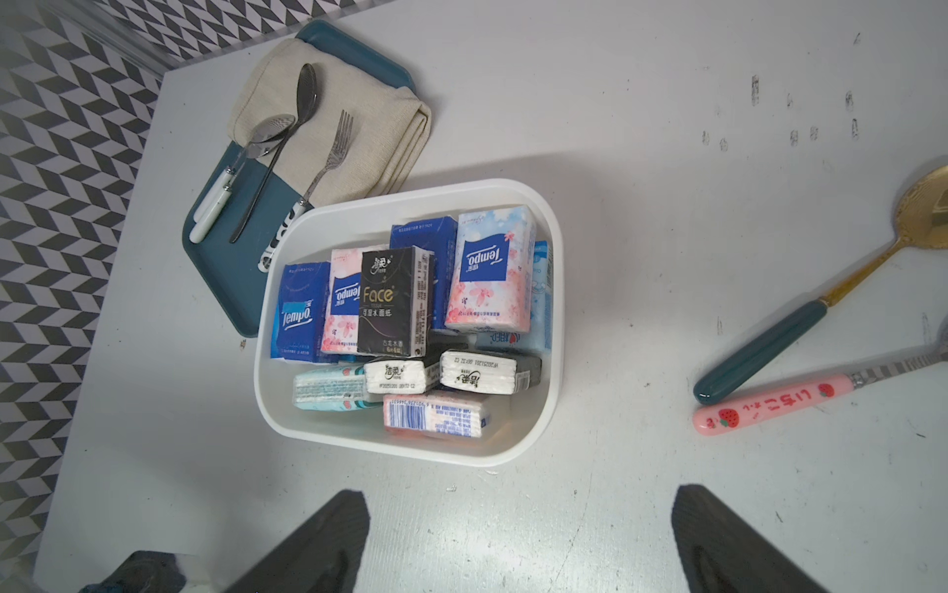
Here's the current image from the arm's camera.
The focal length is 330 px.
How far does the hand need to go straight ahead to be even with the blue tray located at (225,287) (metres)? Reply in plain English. To be level with the blue tray located at (225,287), the gripper must still advance 0.287 m.
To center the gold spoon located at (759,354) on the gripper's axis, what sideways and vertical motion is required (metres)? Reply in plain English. Aligning the claw with the gold spoon located at (759,354) in gripper coordinates takes 0.154 m to the right and 0.025 m down.
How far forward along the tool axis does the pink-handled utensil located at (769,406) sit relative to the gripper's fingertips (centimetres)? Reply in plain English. The along-axis distance from the fingertips to the pink-handled utensil located at (769,406) works out to 8.7 cm.
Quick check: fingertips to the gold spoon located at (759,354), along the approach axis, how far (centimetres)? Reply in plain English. The remaining forward travel before the fingers are even with the gold spoon located at (759,354) is 10.5 cm.
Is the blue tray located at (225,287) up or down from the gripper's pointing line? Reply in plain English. In the end effector's frame, pointing straight at the blue tray located at (225,287) requires the gripper to move down.
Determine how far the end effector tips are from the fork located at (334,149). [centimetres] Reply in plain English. Distance from the claw tips to the fork located at (334,149) is estimated at 34.8 cm.
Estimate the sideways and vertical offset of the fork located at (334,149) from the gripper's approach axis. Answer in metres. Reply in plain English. To line the gripper up with the fork located at (334,149) in its own frame, it should move 0.164 m to the left and 0.071 m up.
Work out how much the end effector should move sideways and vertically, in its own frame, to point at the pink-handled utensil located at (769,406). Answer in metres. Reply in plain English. Aligning the claw with the pink-handled utensil located at (769,406) in gripper coordinates takes 0.155 m to the right and 0.046 m down.
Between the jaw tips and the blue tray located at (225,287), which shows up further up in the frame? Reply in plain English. In the frame, the blue tray located at (225,287) appears further up.
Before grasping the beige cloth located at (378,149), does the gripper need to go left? yes
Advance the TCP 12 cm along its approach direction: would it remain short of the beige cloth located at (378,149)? yes
